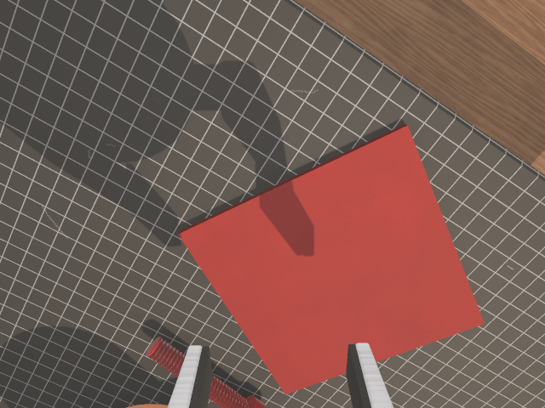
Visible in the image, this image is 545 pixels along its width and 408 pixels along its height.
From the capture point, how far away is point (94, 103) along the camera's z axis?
5.67 inches

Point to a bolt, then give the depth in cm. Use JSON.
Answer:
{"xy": [218, 387], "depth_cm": 18.3}

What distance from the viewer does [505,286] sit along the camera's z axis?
0.554 ft

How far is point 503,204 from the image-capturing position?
0.507 feet

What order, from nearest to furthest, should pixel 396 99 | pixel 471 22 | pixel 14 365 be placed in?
pixel 396 99, pixel 14 365, pixel 471 22

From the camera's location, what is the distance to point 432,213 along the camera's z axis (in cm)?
15.3

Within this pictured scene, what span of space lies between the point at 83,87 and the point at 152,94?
0.081ft

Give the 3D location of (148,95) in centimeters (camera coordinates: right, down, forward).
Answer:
(-4.5, -4.0, 14.2)

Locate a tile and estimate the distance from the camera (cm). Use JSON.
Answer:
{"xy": [338, 263], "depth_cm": 16.3}

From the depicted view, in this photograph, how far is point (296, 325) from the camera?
6.91 inches

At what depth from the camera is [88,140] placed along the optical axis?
149mm

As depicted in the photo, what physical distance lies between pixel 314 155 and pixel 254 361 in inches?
4.15

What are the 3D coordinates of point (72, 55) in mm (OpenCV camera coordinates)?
(-70, -52, 138)

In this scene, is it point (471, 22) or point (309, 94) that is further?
point (471, 22)

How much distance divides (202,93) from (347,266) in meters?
0.090

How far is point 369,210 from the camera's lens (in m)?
0.153

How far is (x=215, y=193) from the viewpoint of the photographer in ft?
0.512

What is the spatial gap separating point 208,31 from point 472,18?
2.808 ft

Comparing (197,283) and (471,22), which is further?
(471,22)
